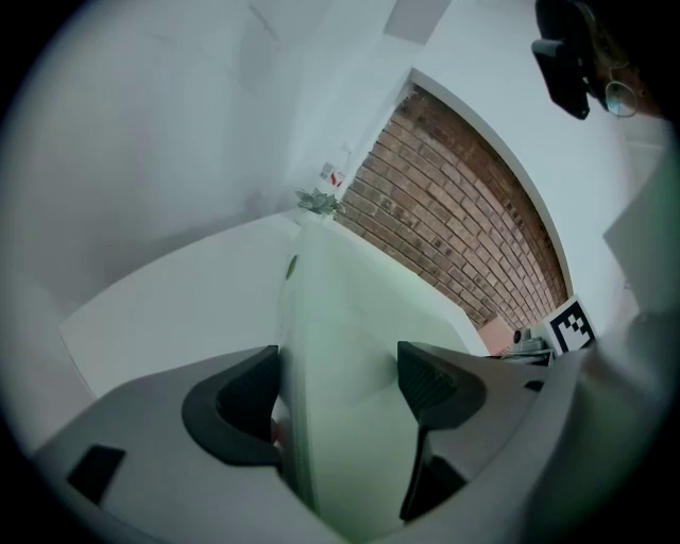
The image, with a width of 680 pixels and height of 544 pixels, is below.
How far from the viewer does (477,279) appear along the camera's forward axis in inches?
32.07

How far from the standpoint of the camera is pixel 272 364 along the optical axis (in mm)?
67

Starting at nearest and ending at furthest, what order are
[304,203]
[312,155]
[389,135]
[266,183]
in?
[304,203] → [266,183] → [312,155] → [389,135]

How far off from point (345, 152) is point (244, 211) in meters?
0.326

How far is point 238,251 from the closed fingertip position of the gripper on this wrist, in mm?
195

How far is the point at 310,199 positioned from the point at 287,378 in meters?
0.346

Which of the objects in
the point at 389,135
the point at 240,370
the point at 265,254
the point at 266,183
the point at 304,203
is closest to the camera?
the point at 240,370

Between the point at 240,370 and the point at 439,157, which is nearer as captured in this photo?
the point at 240,370

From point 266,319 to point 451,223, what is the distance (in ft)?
2.916

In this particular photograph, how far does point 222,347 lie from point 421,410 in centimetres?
14.7

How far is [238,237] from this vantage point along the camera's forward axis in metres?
0.224

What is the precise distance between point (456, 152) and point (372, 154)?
40.4 centimetres

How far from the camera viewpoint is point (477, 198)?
0.632 metres

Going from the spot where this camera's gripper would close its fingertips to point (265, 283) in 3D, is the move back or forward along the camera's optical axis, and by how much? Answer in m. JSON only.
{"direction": "forward", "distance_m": 0.080}

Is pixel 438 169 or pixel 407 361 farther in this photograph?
pixel 438 169

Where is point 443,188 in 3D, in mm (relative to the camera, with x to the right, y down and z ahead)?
(487, -387, 646)

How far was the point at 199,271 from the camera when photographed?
0.146 meters

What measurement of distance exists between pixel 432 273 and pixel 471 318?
522 mm

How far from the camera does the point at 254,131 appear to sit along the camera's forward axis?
0.251 m

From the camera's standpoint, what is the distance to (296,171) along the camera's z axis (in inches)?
19.97

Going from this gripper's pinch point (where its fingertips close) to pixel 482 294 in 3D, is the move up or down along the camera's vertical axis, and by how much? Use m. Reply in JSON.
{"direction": "down", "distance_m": 0.110}

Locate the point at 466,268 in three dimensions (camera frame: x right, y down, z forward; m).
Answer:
(0.726, -0.009, 0.795)

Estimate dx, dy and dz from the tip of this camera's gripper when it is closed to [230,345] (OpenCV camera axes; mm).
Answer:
(-103, 12, 6)

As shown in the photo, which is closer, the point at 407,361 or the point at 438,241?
the point at 407,361

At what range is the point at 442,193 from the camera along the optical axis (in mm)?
657

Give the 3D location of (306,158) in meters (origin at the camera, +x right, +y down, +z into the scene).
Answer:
(-0.117, -0.380, 0.483)

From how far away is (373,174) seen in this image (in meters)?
0.673
